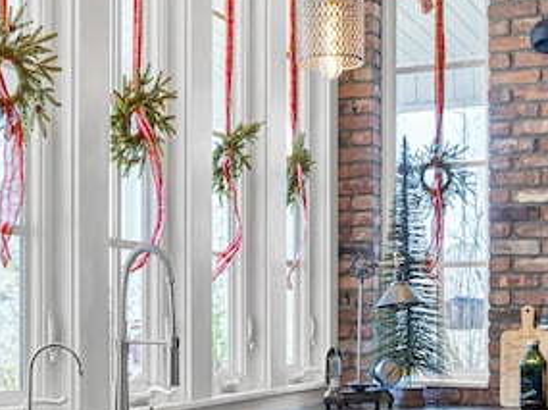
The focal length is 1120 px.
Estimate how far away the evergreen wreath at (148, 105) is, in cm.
343.2
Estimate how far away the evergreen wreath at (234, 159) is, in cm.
414.1
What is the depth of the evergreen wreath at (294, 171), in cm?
471.5
